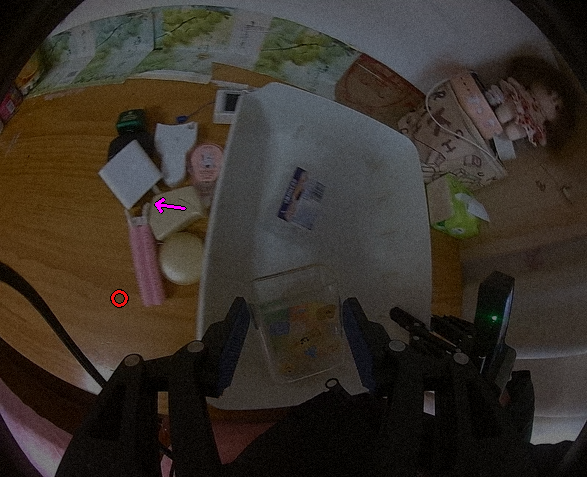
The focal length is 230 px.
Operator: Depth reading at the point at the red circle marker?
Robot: 19.0 centimetres
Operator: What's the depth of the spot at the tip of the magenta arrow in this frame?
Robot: 19.9 centimetres
